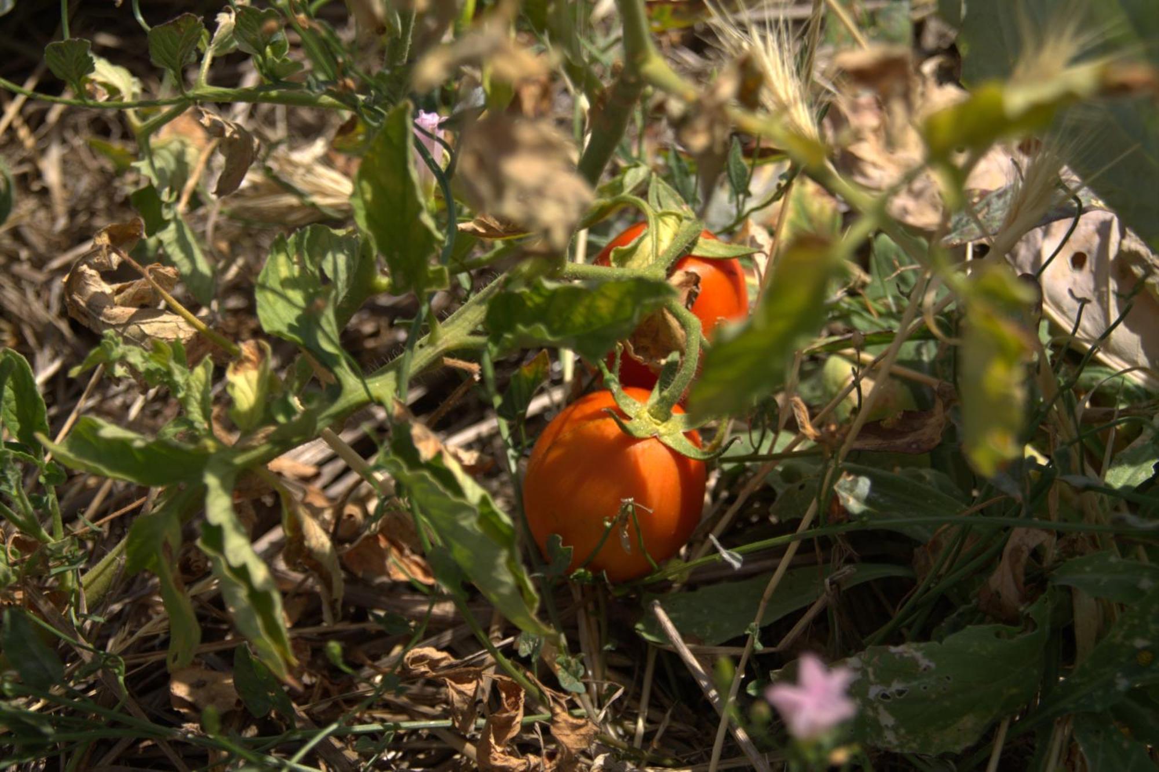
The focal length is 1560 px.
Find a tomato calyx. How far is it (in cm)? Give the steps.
Pixel: (658, 412)
Edges: (599, 365), (713, 458)
Size in the image = √((713 − 599)² + (458 − 365)²) = 147 px
True size ≈ 4.9 cm
Distance = focal length × true size ÷ size in the image = 1560 × 4.9 ÷ 147 = 52.0 cm
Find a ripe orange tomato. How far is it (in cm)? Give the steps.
Pixel: (608, 489)
Edges: (536, 440), (685, 540)
Size in the image = √((685 − 536)² + (540 − 440)²) = 179 px
True size ≈ 6.0 cm
Distance = focal length × true size ÷ size in the image = 1560 × 6.0 ÷ 179 = 52.3 cm
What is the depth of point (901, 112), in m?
0.358
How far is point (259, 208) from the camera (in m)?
0.662
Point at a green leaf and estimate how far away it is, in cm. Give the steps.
Pixel: (743, 600)
Edges: (636, 628), (907, 568)
Size in the image = √((907 − 636)² + (628 − 568)²) = 278 px
True size ≈ 9.8 cm
Distance = focal length × true size ÷ size in the image = 1560 × 9.8 ÷ 278 = 55.0 cm
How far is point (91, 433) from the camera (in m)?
0.436
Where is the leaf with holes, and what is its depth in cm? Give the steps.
Pixel: (948, 686)
Edges: (855, 721), (1045, 644)
Size in the image = √((1045 − 855)² + (721 − 644)²) = 205 px
True size ≈ 6.4 cm
Distance = focal length × true size ÷ size in the image = 1560 × 6.4 ÷ 205 = 48.7 cm
